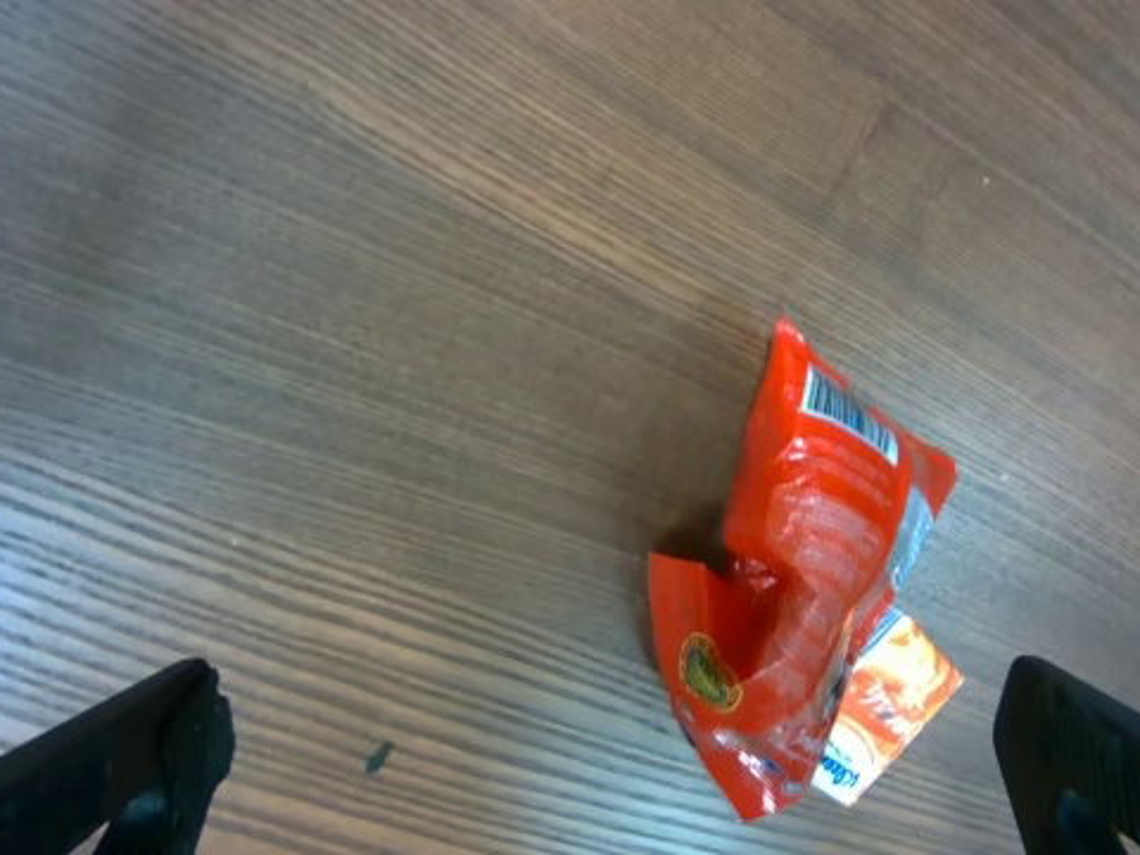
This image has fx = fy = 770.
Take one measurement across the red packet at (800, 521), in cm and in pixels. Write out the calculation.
Actual span ≈ 13.4 cm
Edges: (694, 745), (859, 400)
Span in pixels = sqrt((859 - 694)^2 + (745 - 400)^2) = 382 px
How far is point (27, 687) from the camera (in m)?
0.23
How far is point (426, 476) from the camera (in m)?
0.25
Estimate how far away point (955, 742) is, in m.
0.35
